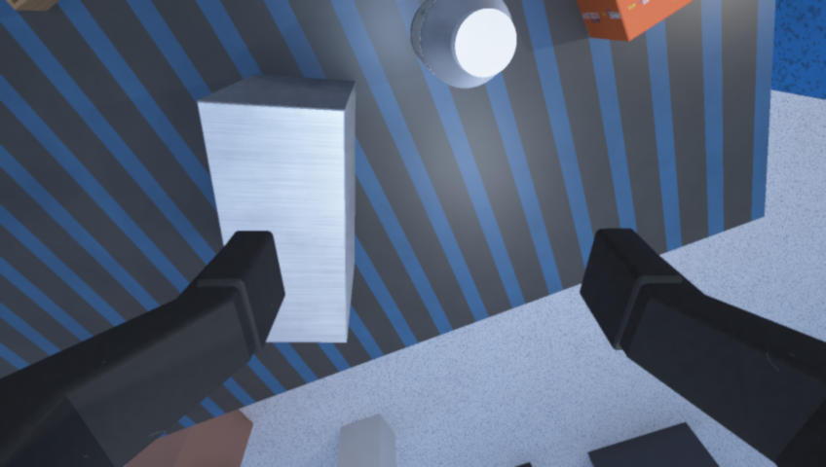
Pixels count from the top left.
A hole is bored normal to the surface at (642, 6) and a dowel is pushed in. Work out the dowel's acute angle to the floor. 90°
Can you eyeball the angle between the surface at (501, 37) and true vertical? 90°
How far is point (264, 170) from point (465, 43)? 13.6 cm
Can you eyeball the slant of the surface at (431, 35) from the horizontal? 64°
